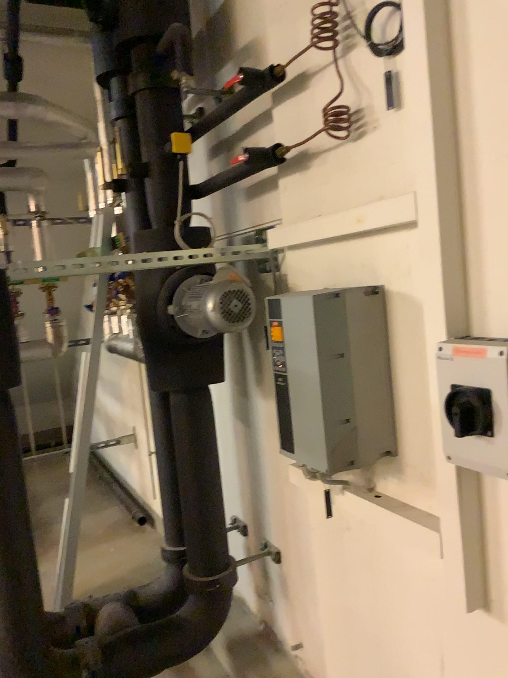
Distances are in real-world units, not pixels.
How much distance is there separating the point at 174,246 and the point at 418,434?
98 centimetres

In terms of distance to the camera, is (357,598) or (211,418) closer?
(357,598)

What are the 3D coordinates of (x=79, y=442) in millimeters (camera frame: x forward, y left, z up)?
(3408, 1053, -671)

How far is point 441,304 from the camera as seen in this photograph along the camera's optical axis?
1.11m

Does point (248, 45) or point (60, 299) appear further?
point (60, 299)

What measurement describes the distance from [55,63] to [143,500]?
276 centimetres

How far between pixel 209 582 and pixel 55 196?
2.73 metres

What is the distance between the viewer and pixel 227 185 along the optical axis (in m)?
1.83

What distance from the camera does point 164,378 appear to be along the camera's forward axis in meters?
1.90

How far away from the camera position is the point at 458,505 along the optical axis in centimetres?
115

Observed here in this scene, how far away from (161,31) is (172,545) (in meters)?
1.83

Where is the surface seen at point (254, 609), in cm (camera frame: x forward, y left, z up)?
(240, 0, -119)

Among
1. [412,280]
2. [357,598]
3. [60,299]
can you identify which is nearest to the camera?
[412,280]

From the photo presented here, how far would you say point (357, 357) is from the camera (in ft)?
4.20

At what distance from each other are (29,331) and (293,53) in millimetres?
2522

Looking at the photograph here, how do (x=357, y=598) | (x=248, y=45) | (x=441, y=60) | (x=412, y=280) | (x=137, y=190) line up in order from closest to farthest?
(x=441, y=60)
(x=412, y=280)
(x=357, y=598)
(x=248, y=45)
(x=137, y=190)

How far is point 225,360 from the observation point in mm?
2311

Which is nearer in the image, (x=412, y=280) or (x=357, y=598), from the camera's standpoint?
(x=412, y=280)

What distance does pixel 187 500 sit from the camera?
203 cm

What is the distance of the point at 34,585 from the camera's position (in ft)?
5.67

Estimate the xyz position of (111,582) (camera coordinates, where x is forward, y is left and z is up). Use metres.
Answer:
(2.66, 0.67, -1.19)

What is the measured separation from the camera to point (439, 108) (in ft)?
3.51

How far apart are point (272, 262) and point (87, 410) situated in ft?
6.55
